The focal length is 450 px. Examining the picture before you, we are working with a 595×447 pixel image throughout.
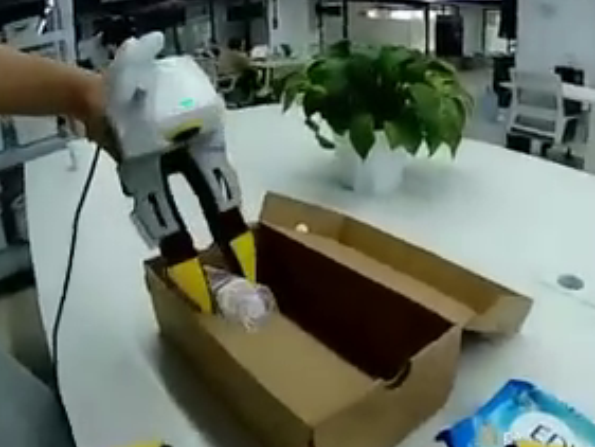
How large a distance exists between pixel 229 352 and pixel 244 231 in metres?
0.094

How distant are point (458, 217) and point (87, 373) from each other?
62.1 centimetres

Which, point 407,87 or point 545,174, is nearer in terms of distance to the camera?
point 407,87

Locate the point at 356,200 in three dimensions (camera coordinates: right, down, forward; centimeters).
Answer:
(11.2, -4.5, 84.0)

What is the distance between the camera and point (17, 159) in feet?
6.537

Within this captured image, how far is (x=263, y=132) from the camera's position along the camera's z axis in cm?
145.6

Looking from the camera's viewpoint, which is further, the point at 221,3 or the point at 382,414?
the point at 221,3

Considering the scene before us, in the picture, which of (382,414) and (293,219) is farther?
(293,219)

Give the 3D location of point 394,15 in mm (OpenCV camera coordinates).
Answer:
(1343, -3027, 5853)

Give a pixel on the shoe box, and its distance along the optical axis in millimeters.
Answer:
(316,337), 461 millimeters

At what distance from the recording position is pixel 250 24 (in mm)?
6224

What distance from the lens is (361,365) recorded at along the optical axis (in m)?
0.415

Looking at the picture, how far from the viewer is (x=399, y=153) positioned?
849mm

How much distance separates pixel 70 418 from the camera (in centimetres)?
36.3

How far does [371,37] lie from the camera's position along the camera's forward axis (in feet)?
19.869

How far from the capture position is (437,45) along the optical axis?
572.1 centimetres

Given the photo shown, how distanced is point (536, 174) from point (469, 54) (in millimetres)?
5411

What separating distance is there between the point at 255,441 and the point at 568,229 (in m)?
0.628
